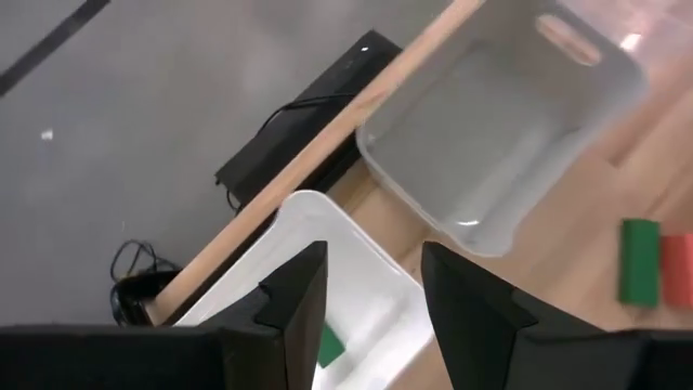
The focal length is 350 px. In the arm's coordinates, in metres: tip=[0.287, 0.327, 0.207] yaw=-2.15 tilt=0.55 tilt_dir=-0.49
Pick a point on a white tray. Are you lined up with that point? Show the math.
White tray: pixel (379, 321)
Where the gripper would land: (374, 264)
Error right in the image ≈ 0.003 m
Error up in the image ≈ -0.049 m
Image right, in the arm's axes = (cos(yaw), sin(yaw)) = (cos(-2.15), sin(-2.15)) = (-0.547, -0.837)
Image up, in the arm's axes = (-sin(yaw), cos(yaw)) = (0.837, -0.547)
Move = error right · image right + error up · image up = 0.003 · (-0.547, -0.837) + (-0.049) · (0.837, -0.547) = (-0.043, 0.024) m
Target = tip + move = (0.287, 0.327) + (-0.043, 0.024) = (0.244, 0.351) m
Length of the move = √((-0.043)² + 0.024²) = 0.049 m
Lined up (within 0.02 m)? 0.049 ≥ 0.02, so no
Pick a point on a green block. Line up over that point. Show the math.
Green block: pixel (639, 286)
Where the gripper would land: (374, 264)
Error right in the image ≈ 0.223 m
Error up in the image ≈ -0.020 m
Image right, in the arm's axes = (cos(yaw), sin(yaw)) = (cos(-2.15), sin(-2.15)) = (-0.547, -0.837)
Image up, in the arm's axes = (-sin(yaw), cos(yaw)) = (0.837, -0.547)
Move = error right · image right + error up · image up = 0.223 · (-0.547, -0.837) + (-0.020) · (0.837, -0.547) = (-0.139, -0.176) m
Target = tip + move = (0.287, 0.327) + (-0.139, -0.176) = (0.148, 0.151) m
Length of the move = √((-0.139)² + (-0.176)²) = 0.224 m
Lined up to begin with (within 0.02 m)? 0.224 ≥ 0.02, so no
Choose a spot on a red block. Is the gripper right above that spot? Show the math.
Red block: pixel (677, 244)
Where the gripper would land: (374, 264)
Error right in the image ≈ 0.255 m
Error up in the image ≈ 0.015 m
Image right, in the arm's axes = (cos(yaw), sin(yaw)) = (cos(-2.15), sin(-2.15)) = (-0.547, -0.837)
Image up, in the arm's axes = (-sin(yaw), cos(yaw)) = (0.837, -0.547)
Move = error right · image right + error up · image up = 0.255 · (-0.547, -0.837) + 0.015 · (0.837, -0.547) = (-0.127, -0.222) m
Target = tip + move = (0.287, 0.327) + (-0.127, -0.222) = (0.160, 0.105) m
Length of the move = √((-0.127)² + (-0.222)²) = 0.256 m
Lined up (within 0.02 m)? 0.256 ≥ 0.02, so no
